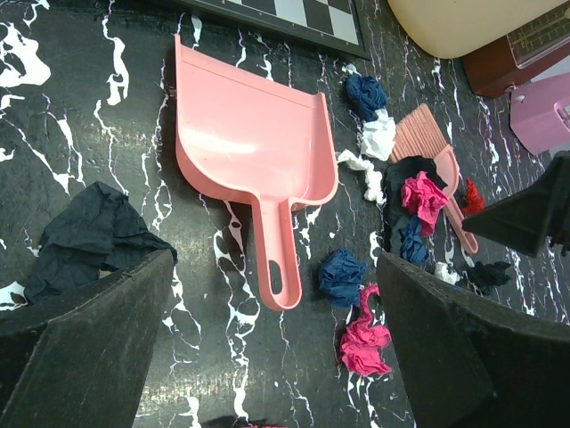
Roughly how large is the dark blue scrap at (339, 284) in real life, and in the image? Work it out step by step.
Real size ~ 4.8 cm
Edge pixels: (336, 306), (346, 250)
Size in pixels = sqrt((346 - 336)**2 + (306 - 250)**2) = 57 px
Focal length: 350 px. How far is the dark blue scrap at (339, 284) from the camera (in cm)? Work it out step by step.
Depth = focal length * real size / size in pixels = 350 * 4.8 / 57 = 29.5 cm
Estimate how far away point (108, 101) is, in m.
0.231
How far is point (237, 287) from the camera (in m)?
0.256
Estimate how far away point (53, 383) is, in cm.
7.2
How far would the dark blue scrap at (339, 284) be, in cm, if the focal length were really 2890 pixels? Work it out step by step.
Depth = focal length * real size / size in pixels = 2890 * 4.8 / 57 = 243.4 cm
